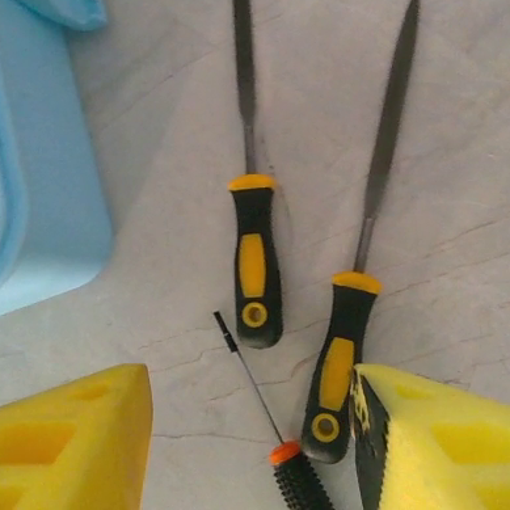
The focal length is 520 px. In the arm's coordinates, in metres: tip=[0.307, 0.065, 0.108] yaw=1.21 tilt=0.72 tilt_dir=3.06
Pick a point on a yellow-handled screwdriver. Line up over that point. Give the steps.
Yellow-handled screwdriver: pixel (324, 437)
Going straight down, the gripper lands at: (311, 356)
Gap right in the image ≈ 0.005 m
Gap up in the image ≈ -0.024 m
Image right, in the arm's axes = (cos(yaw), sin(yaw)) = (cos(1.21), sin(1.21)) = (0.353, 0.936)
Image up, in the arm's axes = (-sin(yaw), cos(yaw)) = (-0.936, 0.353)
Move = gap right · image right + gap up · image up = 0.005 · (0.353, 0.936) + (-0.024) · (-0.936, 0.353) = (0.024, -0.004) m
Target = tip + move = (0.307, 0.065) + (0.024, -0.004) = (0.331, 0.061) m
Distance to move = √(0.024² + (-0.004)²) = 0.024 m
Lined up to begin with (within 0.02 m)? 0.024 ≥ 0.02, so no
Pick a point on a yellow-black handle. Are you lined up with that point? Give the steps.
Yellow-black handle: pixel (255, 264)
Going straight down, the gripper lands at: (311, 356)
Gap right in the image ≈ -0.017 m
Gap up in the image ≈ 0.031 m
Image right, in the arm's axes = (cos(yaw), sin(yaw)) = (cos(1.21), sin(1.21)) = (0.353, 0.936)
Image up, in the arm's axes = (-sin(yaw), cos(yaw)) = (-0.936, 0.353)
Move = gap right · image right + gap up · image up = -0.017 · (0.353, 0.936) + 0.031 · (-0.936, 0.353) = (-0.035, -0.005) m
Target = tip + move = (0.307, 0.065) + (-0.035, -0.005) = (0.272, 0.060) m
Distance to move = √((-0.035)² + (-0.005)²) = 0.035 m
Lined up (within 0.02 m)? 0.035 ≥ 0.02, so no
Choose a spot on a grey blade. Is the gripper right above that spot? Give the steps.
Grey blade: pixel (403, 54)
Going straight down, the gripper lands at: (311, 356)
Gap right in the image ≈ 0.039 m
Gap up in the image ≈ 0.109 m
Image right, in the arm's axes = (cos(yaw), sin(yaw)) = (cos(1.21), sin(1.21)) = (0.353, 0.936)
Image up, in the arm's axes = (-sin(yaw), cos(yaw)) = (-0.936, 0.353)
Move = gap right · image right + gap up · image up = 0.039 · (0.353, 0.936) + 0.109 · (-0.936, 0.353) = (-0.088, 0.075) m
Target = tip + move = (0.307, 0.065) + (-0.088, 0.075) = (0.219, 0.140) m
Distance to move = √((-0.088)² + 0.075²) = 0.116 m
Lined up (within 0.02 m)? 0.116 ≥ 0.02, so no
